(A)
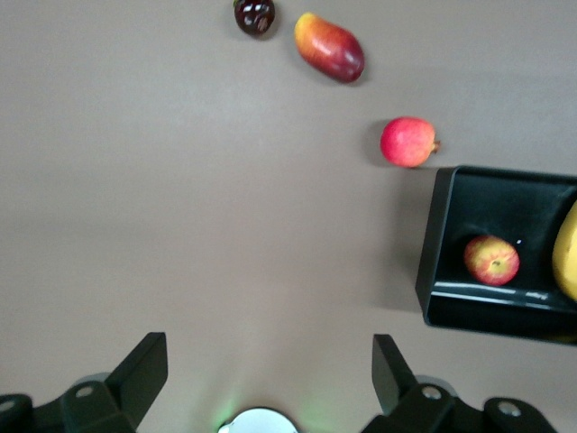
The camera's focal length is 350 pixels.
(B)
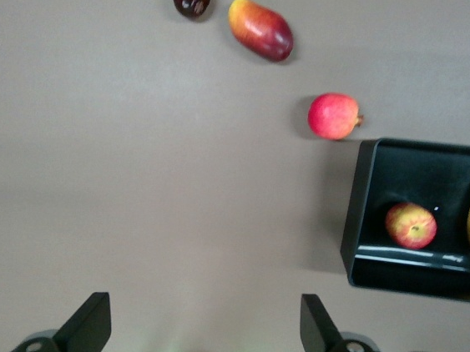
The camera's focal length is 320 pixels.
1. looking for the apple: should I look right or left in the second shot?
right
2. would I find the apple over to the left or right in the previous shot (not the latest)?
right
